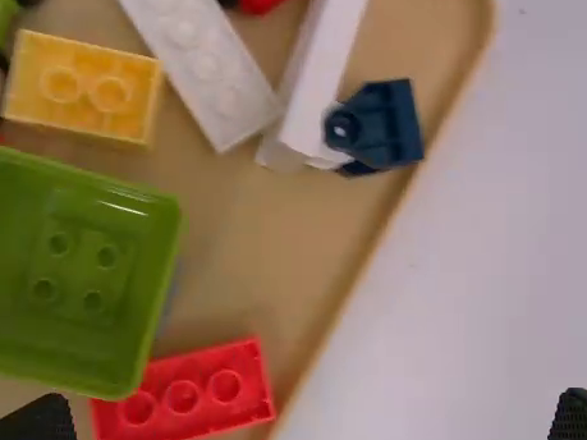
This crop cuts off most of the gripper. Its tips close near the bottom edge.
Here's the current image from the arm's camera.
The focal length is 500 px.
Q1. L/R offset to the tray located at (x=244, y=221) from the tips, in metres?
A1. 0.028 metres to the left.

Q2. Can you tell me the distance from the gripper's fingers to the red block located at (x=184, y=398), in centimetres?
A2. 10.6 centimetres.

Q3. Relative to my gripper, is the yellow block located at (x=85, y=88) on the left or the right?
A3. Left.

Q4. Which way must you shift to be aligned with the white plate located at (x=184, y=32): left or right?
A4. Left.

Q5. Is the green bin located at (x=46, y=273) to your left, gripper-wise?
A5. Yes.

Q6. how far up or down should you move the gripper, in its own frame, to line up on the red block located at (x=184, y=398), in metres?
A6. 0.062 metres down.

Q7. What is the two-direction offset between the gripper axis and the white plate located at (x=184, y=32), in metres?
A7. 0.050 metres to the left / 0.060 metres up.

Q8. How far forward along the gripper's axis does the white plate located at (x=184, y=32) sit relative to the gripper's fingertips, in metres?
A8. 0.138 metres.

